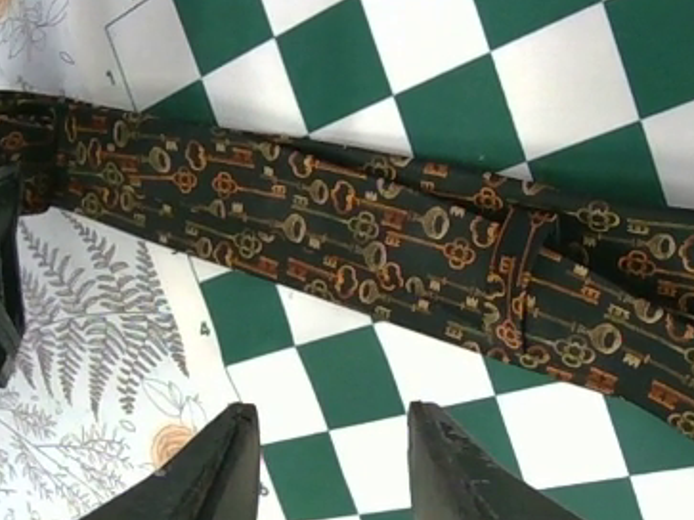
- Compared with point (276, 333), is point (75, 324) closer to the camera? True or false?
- false
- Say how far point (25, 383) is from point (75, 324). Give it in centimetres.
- My estimate is 5.5 centimetres.
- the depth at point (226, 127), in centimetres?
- Approximately 32.6 centimetres.
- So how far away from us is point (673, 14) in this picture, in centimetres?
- I'd say 24.4 centimetres.
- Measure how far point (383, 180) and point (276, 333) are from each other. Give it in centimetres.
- It's about 8.4 centimetres.
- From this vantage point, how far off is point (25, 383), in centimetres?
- Estimated at 41.8 centimetres.
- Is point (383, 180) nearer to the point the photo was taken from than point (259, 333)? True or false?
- true
